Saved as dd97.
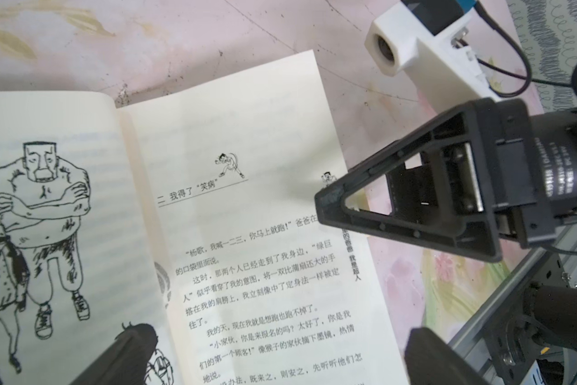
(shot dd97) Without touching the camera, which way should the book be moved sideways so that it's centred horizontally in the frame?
Right
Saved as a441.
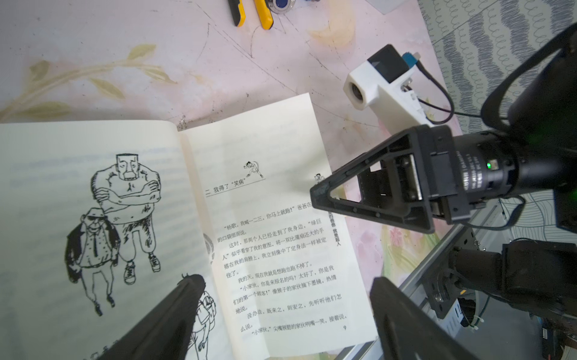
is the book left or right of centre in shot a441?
Left
